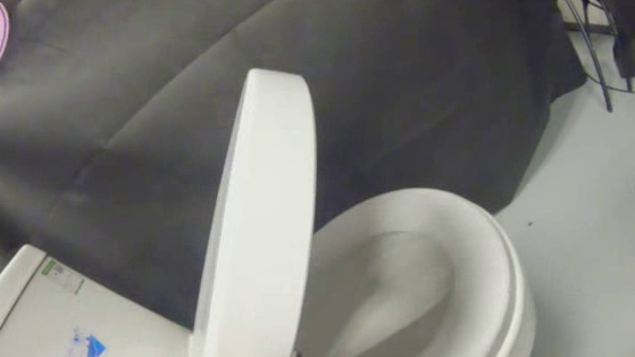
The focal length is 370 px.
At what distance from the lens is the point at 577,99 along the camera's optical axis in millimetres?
919

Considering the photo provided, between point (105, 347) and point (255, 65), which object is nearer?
point (105, 347)

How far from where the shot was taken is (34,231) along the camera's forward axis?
2.183 feet

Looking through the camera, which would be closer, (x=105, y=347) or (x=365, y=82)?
(x=105, y=347)

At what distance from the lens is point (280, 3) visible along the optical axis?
56.9cm

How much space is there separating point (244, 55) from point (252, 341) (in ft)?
1.905

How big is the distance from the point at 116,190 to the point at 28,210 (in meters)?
0.238

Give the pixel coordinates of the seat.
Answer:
(454,320)

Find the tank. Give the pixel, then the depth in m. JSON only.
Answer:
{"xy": [63, 355], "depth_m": 0.321}

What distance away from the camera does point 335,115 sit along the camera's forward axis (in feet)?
2.197

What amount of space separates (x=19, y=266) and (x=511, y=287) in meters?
0.582

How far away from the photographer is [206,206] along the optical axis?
0.719m

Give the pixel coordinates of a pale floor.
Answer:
[602,275]

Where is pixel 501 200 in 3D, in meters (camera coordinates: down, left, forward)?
(0.043, -0.445, 0.826)

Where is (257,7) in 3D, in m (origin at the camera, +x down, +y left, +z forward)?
(-0.338, 0.091, 0.567)

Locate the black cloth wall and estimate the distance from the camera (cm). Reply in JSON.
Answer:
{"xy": [182, 48], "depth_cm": 58.0}

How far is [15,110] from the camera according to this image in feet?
1.822

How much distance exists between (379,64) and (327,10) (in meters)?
0.141

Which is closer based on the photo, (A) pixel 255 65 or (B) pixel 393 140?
(A) pixel 255 65

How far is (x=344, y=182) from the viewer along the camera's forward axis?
28.82 inches

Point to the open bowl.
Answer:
[391,298]

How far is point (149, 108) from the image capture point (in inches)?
24.22
